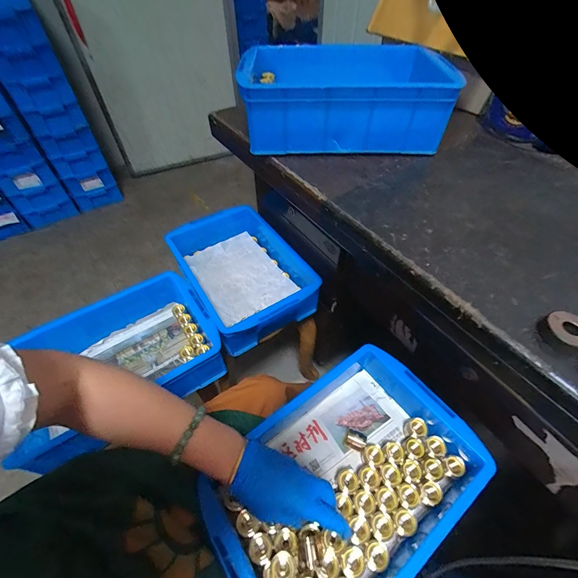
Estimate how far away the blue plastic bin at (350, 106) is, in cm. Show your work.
Edges: (237, 85), (465, 85)
Real size ≈ 42.2 cm
Size in pixels = 465 - 237 = 228 px
Focal length ≈ 300 px
Distance = focal length · real size / size in pixels = 300 · 42.2 / 228 = 55.5 cm
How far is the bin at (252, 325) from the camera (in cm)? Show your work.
Edges: (214, 213), (279, 329)
Real size ≈ 32.2 cm
Size in pixels = √((279 - 214)² + (329 - 213)²) = 133 px
Distance = focal length · real size / size in pixels = 300 · 32.2 / 133 = 72.6 cm
